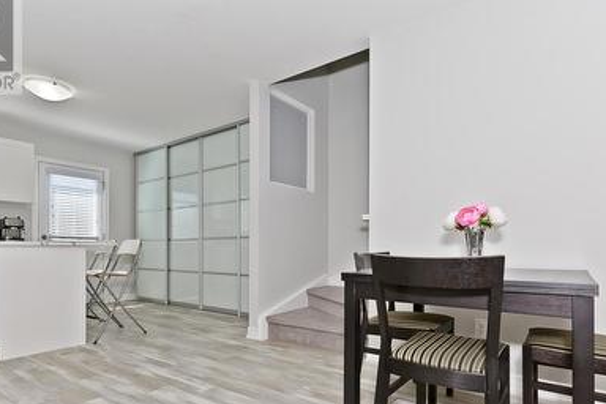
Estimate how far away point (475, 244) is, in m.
1.736
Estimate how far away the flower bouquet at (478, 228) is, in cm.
172.4
